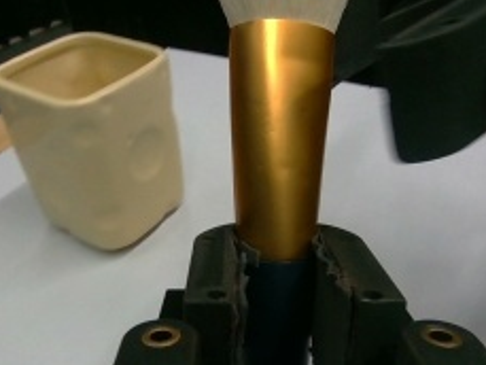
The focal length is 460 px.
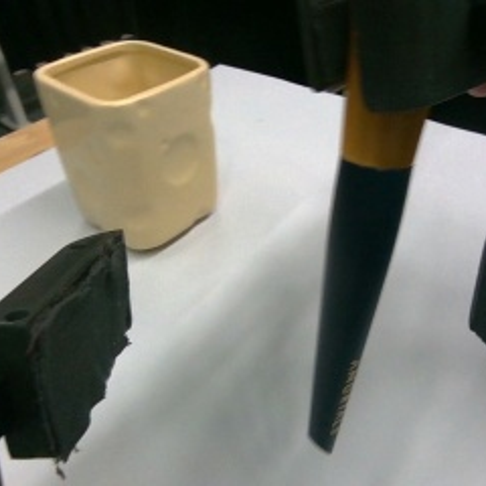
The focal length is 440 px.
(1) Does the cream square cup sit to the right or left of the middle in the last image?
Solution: left
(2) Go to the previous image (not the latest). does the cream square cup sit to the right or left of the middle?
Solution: left
